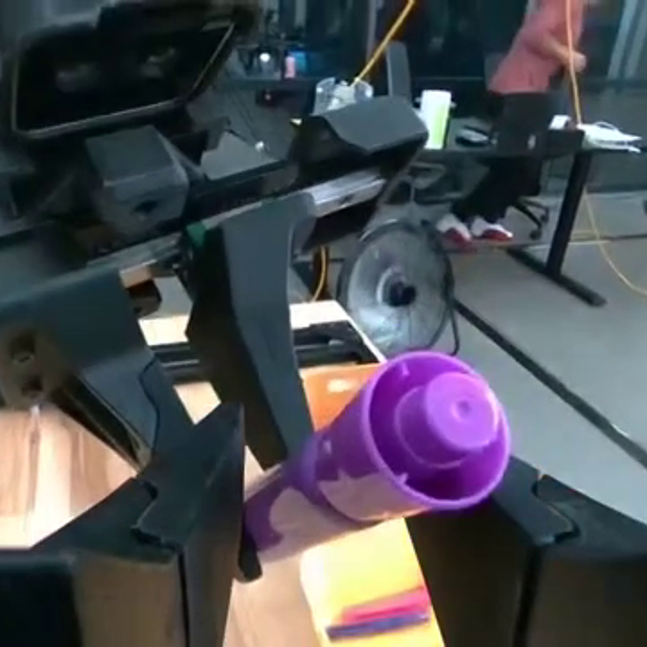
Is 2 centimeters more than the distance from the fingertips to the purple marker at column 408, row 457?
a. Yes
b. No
b.
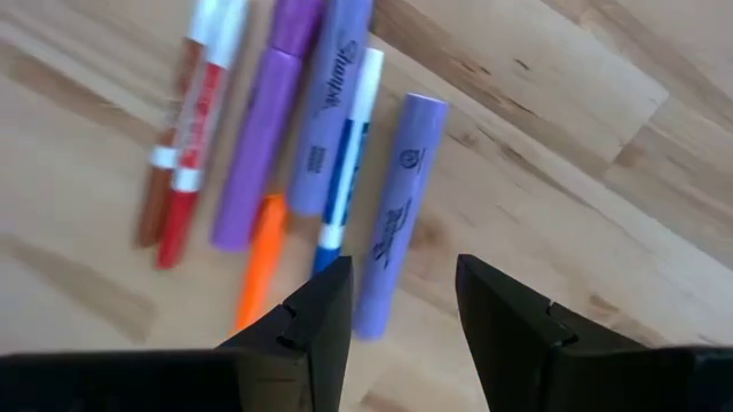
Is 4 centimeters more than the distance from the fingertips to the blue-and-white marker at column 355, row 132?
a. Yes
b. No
b.
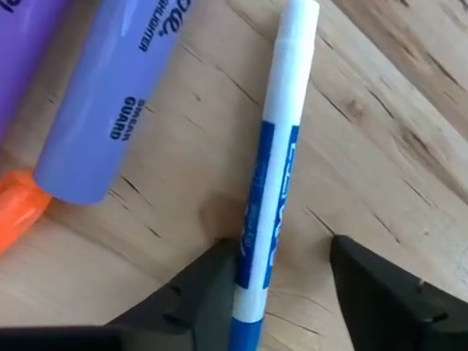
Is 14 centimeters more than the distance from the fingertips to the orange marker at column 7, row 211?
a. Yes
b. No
a.
